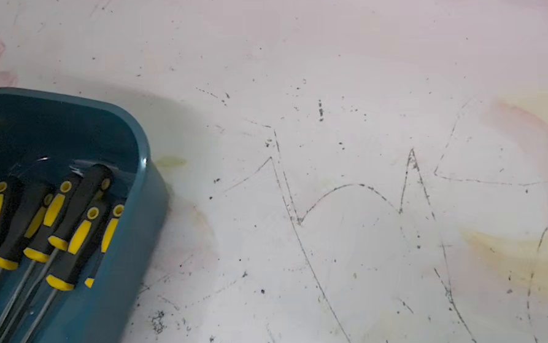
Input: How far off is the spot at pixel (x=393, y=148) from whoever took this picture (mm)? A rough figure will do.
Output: From where the picture was taken, the spot at pixel (x=393, y=148) is about 309 mm away.
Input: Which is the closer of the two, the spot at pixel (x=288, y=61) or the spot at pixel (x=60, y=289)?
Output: The spot at pixel (x=288, y=61) and the spot at pixel (x=60, y=289) differ in depth, and the closer of them is the spot at pixel (x=60, y=289).
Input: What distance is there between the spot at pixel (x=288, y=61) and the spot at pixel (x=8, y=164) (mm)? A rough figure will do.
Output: As the crow flies, the spot at pixel (x=288, y=61) to the spot at pixel (x=8, y=164) is 234 mm.
